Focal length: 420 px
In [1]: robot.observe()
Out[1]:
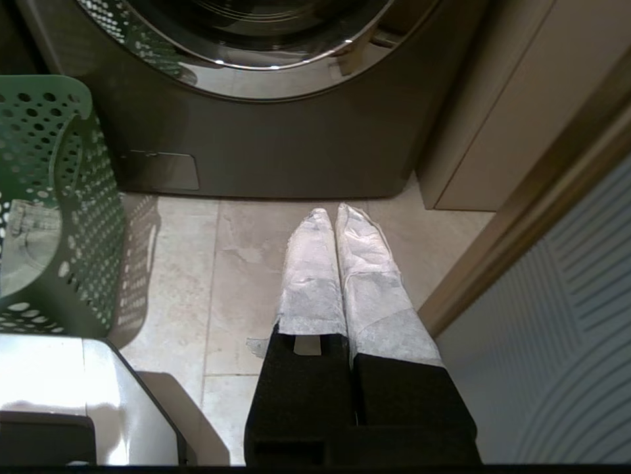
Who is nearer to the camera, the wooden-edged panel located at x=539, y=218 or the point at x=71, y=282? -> the wooden-edged panel located at x=539, y=218
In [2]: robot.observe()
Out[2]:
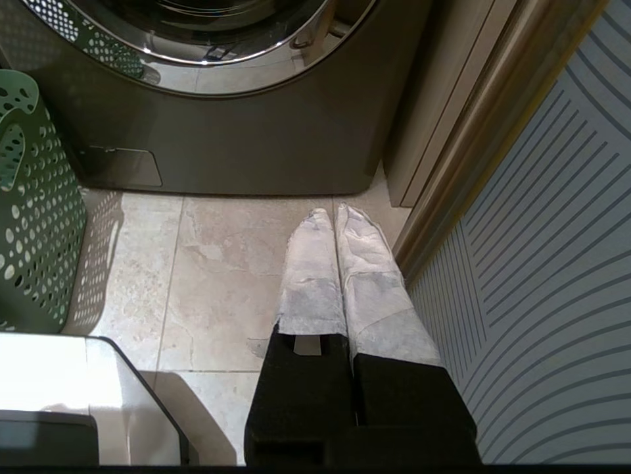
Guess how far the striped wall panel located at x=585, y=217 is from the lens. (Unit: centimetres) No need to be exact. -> approx. 25 centimetres
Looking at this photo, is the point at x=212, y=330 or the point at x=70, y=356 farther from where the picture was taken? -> the point at x=212, y=330
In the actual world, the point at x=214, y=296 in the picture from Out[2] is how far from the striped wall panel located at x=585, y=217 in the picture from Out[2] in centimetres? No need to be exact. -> approx. 69 centimetres
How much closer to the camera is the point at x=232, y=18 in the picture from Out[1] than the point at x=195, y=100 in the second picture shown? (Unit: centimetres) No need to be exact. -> 11 centimetres
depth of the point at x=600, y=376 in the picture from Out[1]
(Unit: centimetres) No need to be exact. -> approx. 35 centimetres
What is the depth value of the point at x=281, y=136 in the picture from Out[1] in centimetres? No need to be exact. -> approx. 79 centimetres
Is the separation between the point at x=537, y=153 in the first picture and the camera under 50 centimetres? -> no
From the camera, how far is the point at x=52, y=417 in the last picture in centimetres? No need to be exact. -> approx. 46 centimetres
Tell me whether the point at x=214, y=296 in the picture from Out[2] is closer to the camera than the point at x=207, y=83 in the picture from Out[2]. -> no
